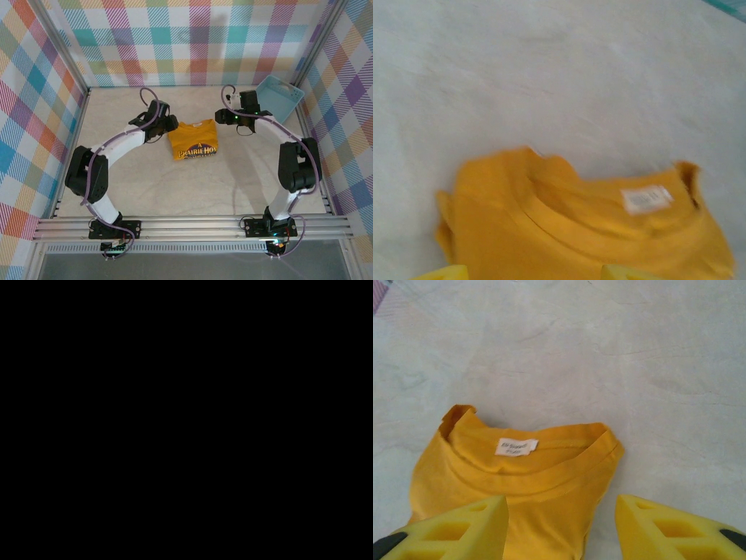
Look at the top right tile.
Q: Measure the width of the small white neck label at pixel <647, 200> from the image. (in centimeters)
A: 2.0 cm
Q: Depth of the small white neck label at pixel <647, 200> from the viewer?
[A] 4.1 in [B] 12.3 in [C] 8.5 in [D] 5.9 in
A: [C] 8.5 in
